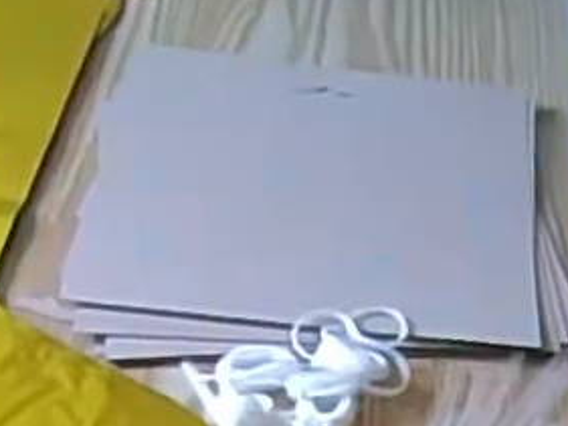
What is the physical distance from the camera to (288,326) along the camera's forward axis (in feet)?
1.741

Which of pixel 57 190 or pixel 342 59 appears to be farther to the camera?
pixel 342 59

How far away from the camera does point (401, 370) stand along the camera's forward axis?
20.15 inches

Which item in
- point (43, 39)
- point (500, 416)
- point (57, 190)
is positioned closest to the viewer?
point (500, 416)

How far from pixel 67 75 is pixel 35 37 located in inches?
1.34

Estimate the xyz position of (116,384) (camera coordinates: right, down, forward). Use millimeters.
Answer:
(-66, 67, 510)

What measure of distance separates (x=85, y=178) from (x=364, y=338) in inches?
6.30

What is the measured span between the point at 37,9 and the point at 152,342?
0.807 feet

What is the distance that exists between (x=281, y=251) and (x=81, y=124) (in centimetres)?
12.5

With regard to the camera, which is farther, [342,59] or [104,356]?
[342,59]

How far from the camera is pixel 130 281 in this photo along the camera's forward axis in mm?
554

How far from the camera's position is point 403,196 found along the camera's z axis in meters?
0.600

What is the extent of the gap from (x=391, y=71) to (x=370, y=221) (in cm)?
12.0

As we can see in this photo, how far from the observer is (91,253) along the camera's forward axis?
56.3cm

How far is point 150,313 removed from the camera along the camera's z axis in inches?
21.29

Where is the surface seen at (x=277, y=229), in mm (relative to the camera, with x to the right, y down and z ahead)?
(-3, 7, 584)

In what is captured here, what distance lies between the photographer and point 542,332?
0.535 m

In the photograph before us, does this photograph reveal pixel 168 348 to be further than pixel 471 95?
No

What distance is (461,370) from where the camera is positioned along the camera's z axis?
20.55 inches

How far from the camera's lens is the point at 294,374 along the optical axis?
1.658ft

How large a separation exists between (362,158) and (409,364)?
0.130 m

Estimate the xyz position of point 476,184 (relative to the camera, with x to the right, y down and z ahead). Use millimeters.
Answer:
(87, -13, 604)

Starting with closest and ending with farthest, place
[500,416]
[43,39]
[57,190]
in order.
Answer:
[500,416]
[57,190]
[43,39]
